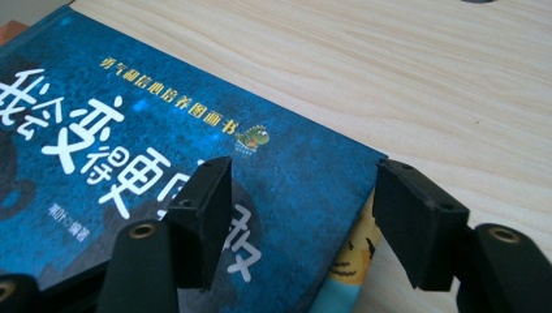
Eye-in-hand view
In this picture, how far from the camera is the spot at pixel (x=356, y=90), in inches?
Roughly 7.0 inches.
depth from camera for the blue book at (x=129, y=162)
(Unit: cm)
About 12.1 centimeters from the camera.
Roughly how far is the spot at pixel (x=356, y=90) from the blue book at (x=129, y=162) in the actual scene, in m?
About 0.135 meters apart.
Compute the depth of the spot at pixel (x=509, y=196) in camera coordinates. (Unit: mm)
140 millimeters, roughly.
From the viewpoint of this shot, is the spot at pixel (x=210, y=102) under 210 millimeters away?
Yes
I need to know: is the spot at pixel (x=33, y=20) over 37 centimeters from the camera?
No
